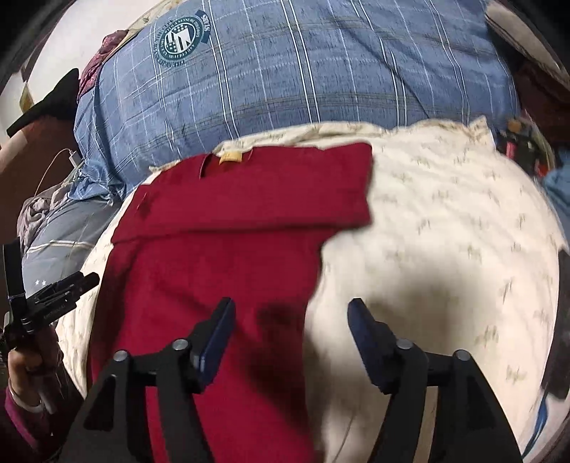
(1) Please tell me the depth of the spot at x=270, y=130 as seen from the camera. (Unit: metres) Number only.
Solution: 0.361
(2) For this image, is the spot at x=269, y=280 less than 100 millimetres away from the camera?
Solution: no
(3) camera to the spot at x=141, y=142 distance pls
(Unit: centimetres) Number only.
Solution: 40.9
